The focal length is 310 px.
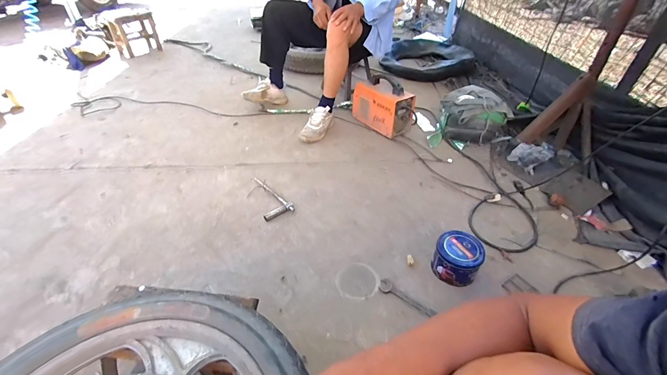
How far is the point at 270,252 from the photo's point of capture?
3.061ft

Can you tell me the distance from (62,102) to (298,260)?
1490 mm

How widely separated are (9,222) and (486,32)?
2.262 metres

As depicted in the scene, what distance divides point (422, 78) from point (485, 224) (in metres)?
1.105

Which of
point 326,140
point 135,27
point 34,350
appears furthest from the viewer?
point 135,27

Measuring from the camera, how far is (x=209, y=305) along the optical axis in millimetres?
447

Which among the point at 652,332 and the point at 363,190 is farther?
the point at 363,190

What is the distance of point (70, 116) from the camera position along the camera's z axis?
143.5 centimetres

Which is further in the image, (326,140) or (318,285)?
(326,140)

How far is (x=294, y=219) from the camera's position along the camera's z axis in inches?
40.47

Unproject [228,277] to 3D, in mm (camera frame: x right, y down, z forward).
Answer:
(-279, 240, 832)

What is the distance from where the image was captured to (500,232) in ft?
3.129

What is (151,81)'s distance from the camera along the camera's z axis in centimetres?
168.4

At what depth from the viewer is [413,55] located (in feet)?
6.212

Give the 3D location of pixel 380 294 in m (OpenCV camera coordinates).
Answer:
(0.121, 0.275, 0.804)

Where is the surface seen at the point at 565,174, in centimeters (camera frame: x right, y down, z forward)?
(80.3, -4.6, 108.3)

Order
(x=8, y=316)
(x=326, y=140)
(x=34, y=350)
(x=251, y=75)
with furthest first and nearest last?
(x=251, y=75)
(x=326, y=140)
(x=8, y=316)
(x=34, y=350)

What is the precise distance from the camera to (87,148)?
1.235 m

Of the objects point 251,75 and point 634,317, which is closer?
point 634,317

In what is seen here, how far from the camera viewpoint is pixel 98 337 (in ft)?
1.361

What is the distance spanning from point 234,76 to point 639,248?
6.109ft

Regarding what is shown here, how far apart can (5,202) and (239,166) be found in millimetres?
741

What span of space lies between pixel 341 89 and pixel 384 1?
1.431 ft
